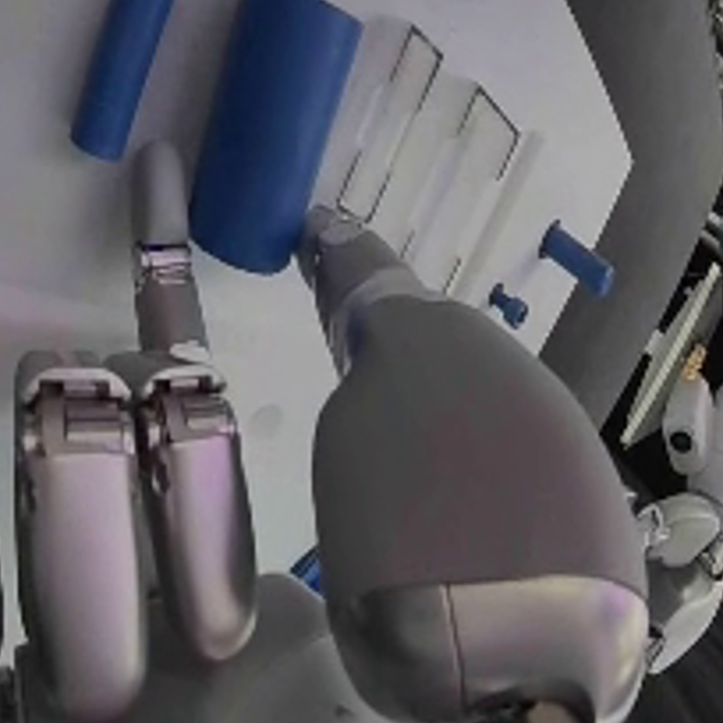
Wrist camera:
So how far is the thinner blue rod at (129,33) from the thick blue cylinder at (271,115)? I need it in cm. Tell me briefly.
Answer:
About 3.7 centimeters apart.
Please report the distance between the lens and the thinner blue rod at (129,33). I need it in cm. Tell me briefly.
Answer:
Somewhere near 8.7 centimeters.
Point (653,157) is it farther from camera than point (182,58)? Yes or no?
Answer:
yes
